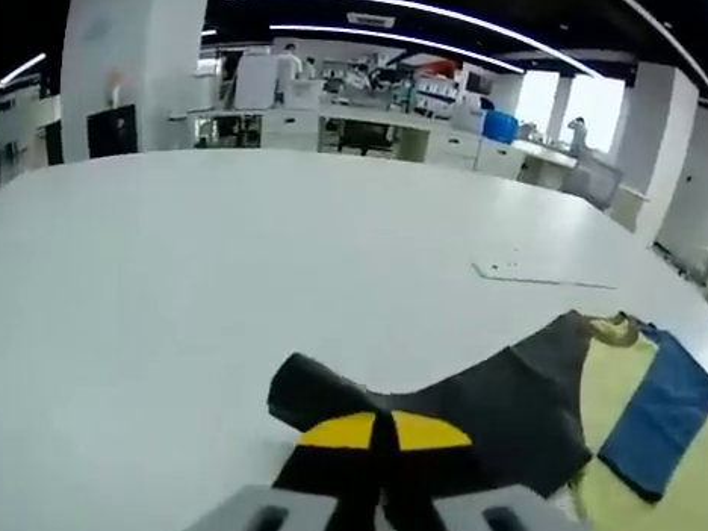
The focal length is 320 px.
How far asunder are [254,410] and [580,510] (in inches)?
10.07

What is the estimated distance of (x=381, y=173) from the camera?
2.513 feet

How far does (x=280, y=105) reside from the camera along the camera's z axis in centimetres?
209.3

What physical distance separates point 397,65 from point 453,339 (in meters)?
6.715

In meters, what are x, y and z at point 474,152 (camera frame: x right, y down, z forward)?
(0.897, -0.876, 2.200)

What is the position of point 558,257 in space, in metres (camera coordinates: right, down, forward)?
(0.365, -0.018, 0.487)

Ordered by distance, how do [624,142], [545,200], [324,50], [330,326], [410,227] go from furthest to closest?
[324,50]
[624,142]
[545,200]
[410,227]
[330,326]

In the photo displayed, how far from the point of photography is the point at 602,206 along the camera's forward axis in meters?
2.000

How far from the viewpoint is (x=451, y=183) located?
0.776m

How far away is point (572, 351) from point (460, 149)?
7.272 ft

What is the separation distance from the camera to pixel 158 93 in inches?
71.92

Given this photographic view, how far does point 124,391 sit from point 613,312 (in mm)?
600

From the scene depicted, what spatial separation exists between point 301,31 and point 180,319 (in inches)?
275.87

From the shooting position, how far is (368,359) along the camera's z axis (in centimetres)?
26.3

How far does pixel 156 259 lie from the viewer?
13.96 inches

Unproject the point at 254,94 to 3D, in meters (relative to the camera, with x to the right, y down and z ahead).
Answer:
(-0.710, -1.196, 1.932)

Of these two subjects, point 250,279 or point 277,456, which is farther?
point 250,279

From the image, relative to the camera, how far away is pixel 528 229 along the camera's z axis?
0.585 metres

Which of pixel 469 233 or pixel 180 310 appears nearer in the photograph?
pixel 180 310

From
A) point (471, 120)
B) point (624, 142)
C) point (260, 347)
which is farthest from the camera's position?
point (624, 142)

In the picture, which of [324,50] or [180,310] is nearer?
[180,310]

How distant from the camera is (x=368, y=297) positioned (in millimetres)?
338

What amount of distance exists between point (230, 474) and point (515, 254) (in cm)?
48.2
